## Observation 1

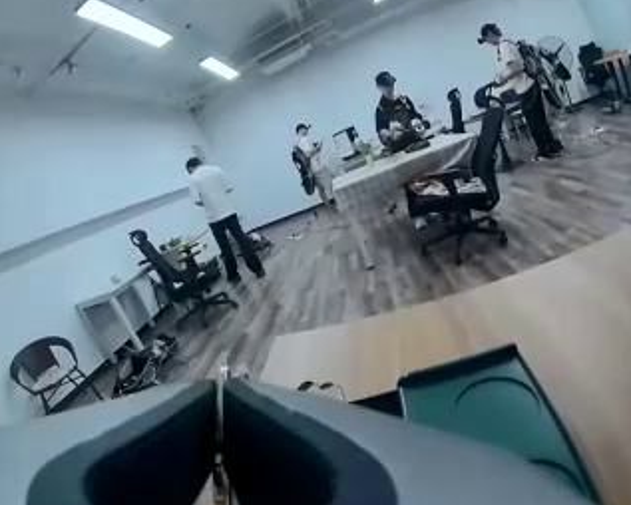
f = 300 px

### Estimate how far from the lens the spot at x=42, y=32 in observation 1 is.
~1.53 metres

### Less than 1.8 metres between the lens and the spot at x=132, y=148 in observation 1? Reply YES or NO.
NO

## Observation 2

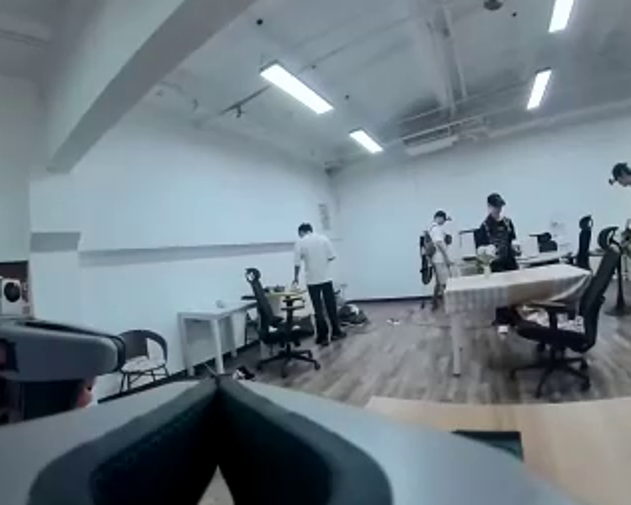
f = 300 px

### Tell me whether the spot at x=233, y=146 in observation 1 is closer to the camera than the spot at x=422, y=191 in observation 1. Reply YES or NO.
NO

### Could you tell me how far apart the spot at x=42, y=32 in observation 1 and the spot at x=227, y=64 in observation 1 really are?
~2.45 metres

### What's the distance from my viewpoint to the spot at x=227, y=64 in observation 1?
~3.56 metres

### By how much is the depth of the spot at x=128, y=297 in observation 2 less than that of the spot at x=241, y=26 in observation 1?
1.34 metres

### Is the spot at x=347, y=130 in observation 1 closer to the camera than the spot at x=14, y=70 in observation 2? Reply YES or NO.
NO

